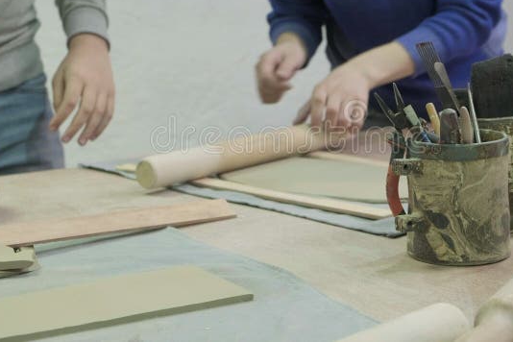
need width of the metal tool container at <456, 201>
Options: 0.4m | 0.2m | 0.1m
0.1m
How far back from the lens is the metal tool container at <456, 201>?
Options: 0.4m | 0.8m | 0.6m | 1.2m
1.2m
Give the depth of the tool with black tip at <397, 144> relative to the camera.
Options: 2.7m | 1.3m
1.3m
